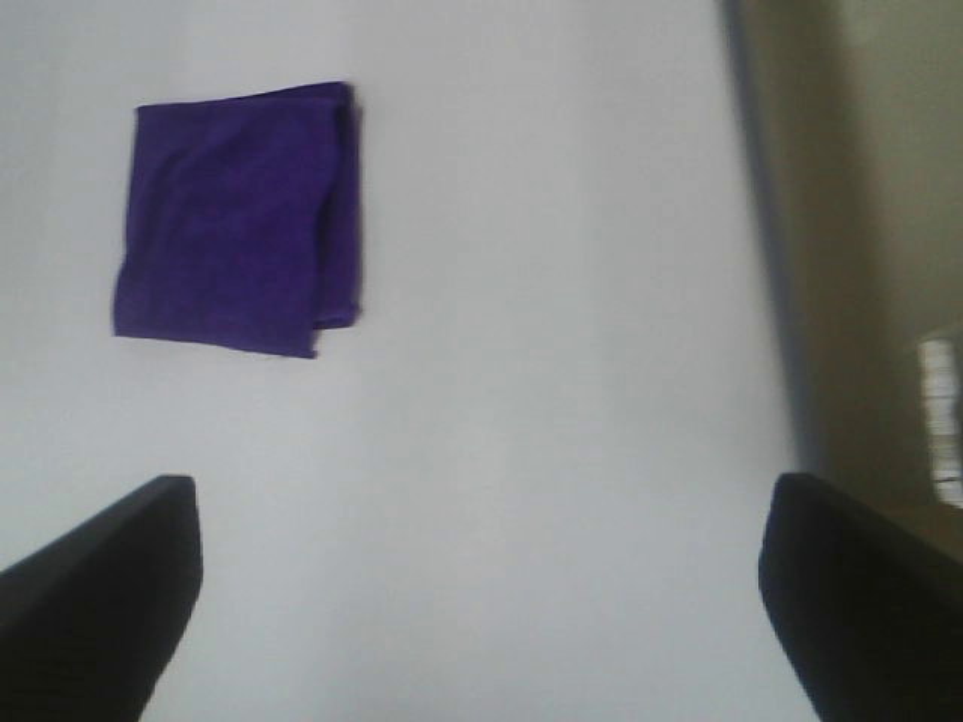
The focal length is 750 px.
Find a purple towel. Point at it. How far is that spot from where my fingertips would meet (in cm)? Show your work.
Where the fingertips would meet: pixel (483, 530), depth ≈ 12.0 cm
Purple towel: pixel (243, 256), depth ≈ 47.7 cm
Forward = object depth - fingertip depth = 47.7 - 12.0 = 35.7 cm
Right of the fingertips ≈ -15.1 cm
Down from the fingertips ≈ -8.1 cm
Total distance = sqrt(forward^2 + right^2 + down^2) = sqrt(35.7^2 + (-15.1)^2 + (-8.1)^2) = 39.6 cm
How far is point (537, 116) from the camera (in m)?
0.458
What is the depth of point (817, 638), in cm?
10.6
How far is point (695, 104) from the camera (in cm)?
43.2
